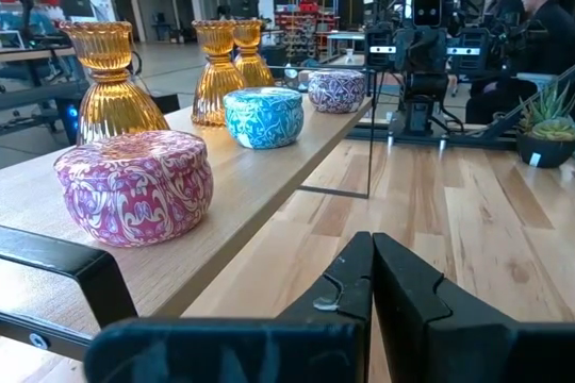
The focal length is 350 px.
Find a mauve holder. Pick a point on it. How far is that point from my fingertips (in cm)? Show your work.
Where the fingertips would meet: pixel (372, 254), depth ~ 11.0 cm
Mauve holder: pixel (338, 90), depth ~ 36.0 cm
Ahead = object depth - fingertip depth = 36.0 - 11.0 = 25.0 cm
Right of the fingertips ~ -1.2 cm
Down from the fingertips ~ -12.7 cm
Distance = sqrt(ahead**2 + right**2 + down**2) = sqrt(25.0**2 + (-1.2)**2 + (-12.7)**2) = 28.1 cm
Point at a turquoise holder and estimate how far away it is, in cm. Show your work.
Location: (263, 115)
Edge pixels: (225, 118), (302, 118)
Size in the image = 302 - 225 = 77 px
True size ~ 6.2 cm
Depth = focal length * true size / size in the image = 350 * 6.2 / 77 = 28.2 cm
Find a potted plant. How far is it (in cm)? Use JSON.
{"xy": [551, 112], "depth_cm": 61.5}
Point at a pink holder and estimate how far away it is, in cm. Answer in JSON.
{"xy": [133, 186], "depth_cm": 14.0}
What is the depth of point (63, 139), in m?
3.012
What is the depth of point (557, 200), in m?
0.512
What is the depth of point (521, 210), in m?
0.489
